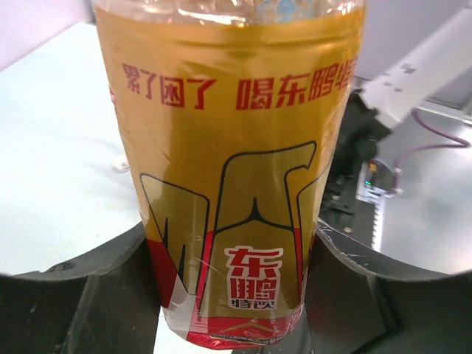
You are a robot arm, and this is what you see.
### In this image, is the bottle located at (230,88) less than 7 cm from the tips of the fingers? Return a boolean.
False

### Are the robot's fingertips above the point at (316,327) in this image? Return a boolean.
True

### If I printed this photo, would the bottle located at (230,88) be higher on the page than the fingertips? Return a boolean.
True

